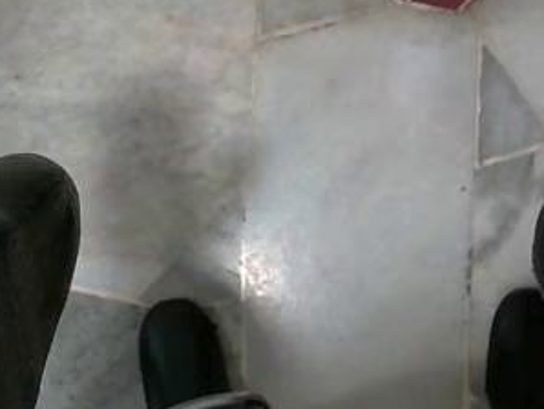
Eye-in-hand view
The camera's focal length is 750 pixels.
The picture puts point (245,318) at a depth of 665 millimeters.
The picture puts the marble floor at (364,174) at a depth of 675 millimeters.
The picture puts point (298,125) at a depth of 672 millimeters.
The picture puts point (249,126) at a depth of 669 millimeters.
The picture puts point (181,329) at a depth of 629 millimeters.
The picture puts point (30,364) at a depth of 86 millimeters.
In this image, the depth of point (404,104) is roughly 678 millimeters.
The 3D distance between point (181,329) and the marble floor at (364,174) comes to 211 millimeters.
